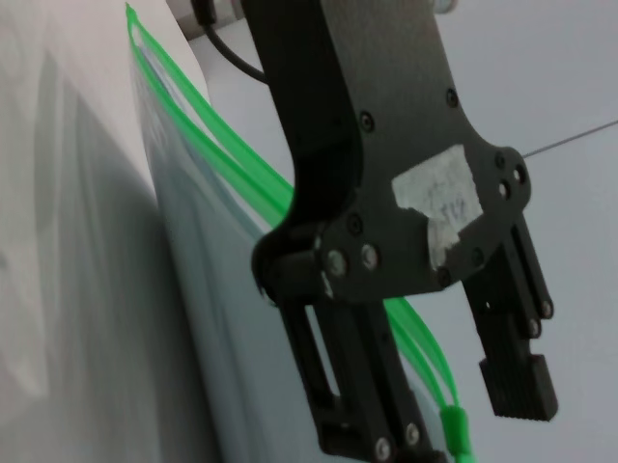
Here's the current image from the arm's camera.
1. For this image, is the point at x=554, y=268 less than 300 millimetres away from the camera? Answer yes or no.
No.
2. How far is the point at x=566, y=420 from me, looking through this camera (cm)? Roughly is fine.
Somewhere near 41 centimetres.
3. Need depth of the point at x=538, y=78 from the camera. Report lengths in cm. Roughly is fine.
Roughly 56 centimetres from the viewpoint.
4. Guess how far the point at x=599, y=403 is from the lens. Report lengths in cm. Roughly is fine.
Roughly 41 centimetres.
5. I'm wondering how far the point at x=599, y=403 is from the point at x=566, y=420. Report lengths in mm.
Looks like 25 millimetres.
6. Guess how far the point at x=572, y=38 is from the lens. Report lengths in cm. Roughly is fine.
The point at x=572, y=38 sits about 57 centimetres away.
